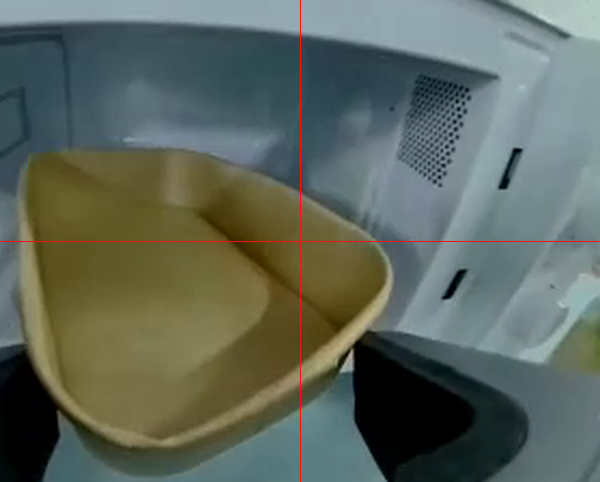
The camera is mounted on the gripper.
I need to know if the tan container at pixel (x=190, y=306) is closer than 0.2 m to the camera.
yes
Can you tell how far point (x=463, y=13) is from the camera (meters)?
0.11 m
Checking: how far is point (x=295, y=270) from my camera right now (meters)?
0.15 m
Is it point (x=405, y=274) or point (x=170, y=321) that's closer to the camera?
point (x=170, y=321)
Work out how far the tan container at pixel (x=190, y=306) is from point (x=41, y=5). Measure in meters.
0.13 m
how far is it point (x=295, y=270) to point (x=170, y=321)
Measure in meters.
0.06 m
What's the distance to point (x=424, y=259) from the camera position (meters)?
0.20 m
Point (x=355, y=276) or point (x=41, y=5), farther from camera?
point (x=355, y=276)
